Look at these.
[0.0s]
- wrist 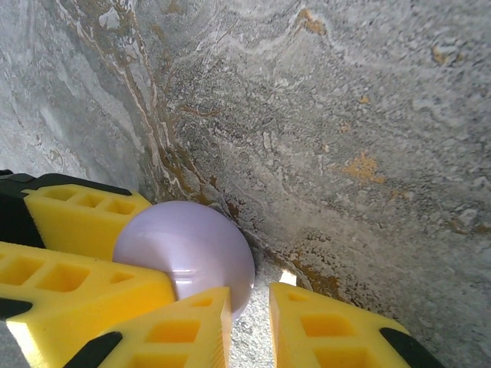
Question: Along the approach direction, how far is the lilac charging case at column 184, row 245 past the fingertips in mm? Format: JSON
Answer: {"estimate_mm": 5}

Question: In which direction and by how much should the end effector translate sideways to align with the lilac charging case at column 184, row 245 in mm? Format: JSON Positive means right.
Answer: {"right_mm": -20}

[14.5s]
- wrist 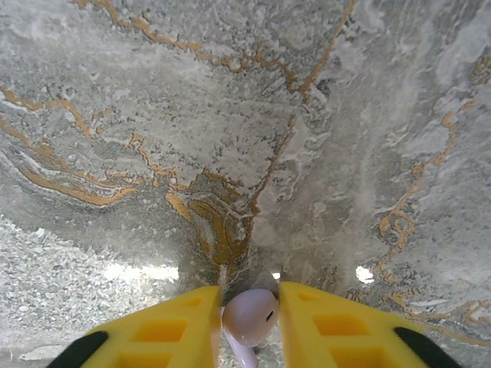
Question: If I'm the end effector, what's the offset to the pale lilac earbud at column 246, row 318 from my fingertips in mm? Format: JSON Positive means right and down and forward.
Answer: {"right_mm": -1, "down_mm": 2, "forward_mm": -6}

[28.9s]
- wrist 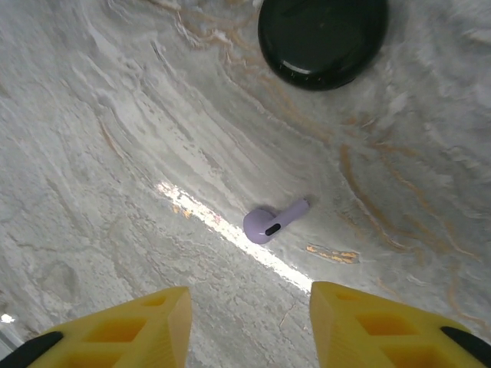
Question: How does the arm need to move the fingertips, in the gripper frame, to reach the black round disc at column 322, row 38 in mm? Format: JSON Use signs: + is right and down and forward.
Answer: {"right_mm": 27, "down_mm": -74, "forward_mm": 54}

